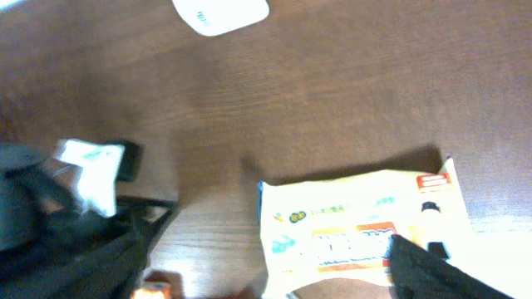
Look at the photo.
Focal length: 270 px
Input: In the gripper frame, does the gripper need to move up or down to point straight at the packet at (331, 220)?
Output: The gripper should go down.
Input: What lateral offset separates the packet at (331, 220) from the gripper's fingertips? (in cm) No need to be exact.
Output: 8 cm to the right, approximately.
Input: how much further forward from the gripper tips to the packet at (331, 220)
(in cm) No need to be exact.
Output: The packet at (331, 220) is 17 cm ahead.
